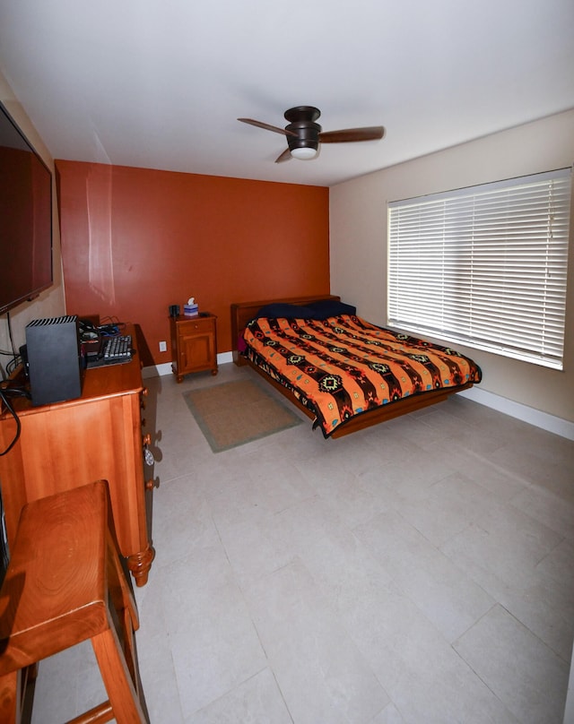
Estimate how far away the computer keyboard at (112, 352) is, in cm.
194.5
